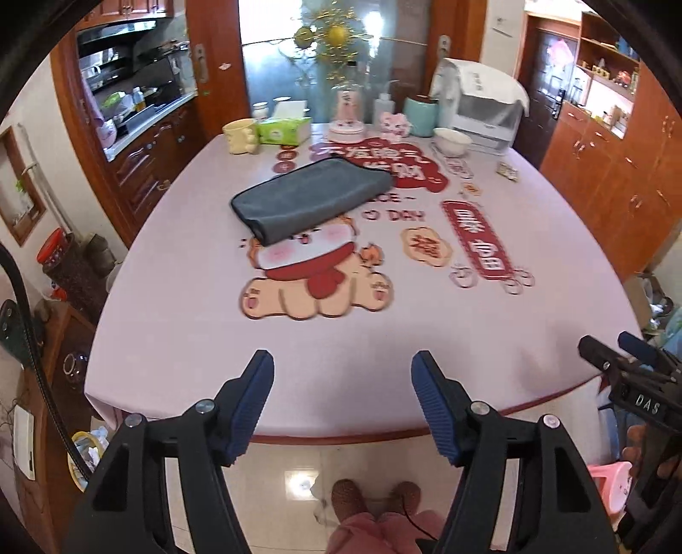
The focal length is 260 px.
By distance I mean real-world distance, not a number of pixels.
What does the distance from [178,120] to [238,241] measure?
6.126 ft

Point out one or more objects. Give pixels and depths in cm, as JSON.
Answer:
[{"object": "yellow mug", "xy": [240, 135], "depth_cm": 56.8}, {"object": "pink printed tablecloth", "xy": [179, 323], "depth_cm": 32.2}, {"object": "green tissue box", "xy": [283, 127], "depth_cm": 60.1}, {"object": "grey towel", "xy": [310, 197], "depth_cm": 46.4}]

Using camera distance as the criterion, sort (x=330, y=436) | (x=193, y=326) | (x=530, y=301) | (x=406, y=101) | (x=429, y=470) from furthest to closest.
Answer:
(x=429, y=470)
(x=406, y=101)
(x=530, y=301)
(x=193, y=326)
(x=330, y=436)

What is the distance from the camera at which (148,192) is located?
1243 mm

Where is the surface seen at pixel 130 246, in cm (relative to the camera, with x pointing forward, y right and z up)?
(111.0, -116.9, 23.6)

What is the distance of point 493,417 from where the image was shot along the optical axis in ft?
0.217

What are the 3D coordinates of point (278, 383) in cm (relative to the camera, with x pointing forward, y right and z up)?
(28.3, -7.0, -10.9)

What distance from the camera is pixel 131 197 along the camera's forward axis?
1085mm

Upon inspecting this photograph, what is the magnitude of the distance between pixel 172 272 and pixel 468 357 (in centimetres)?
46.7

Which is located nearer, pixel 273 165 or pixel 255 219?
pixel 255 219

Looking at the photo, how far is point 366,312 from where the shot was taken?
34.0 centimetres

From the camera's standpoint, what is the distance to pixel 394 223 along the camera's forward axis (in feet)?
1.463

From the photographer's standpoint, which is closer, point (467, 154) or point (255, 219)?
point (255, 219)

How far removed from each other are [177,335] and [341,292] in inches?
9.39

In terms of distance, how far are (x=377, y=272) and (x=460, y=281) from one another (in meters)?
0.132

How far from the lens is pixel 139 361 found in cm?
28.3

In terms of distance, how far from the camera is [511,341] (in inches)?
12.31

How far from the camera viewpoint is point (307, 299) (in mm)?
350
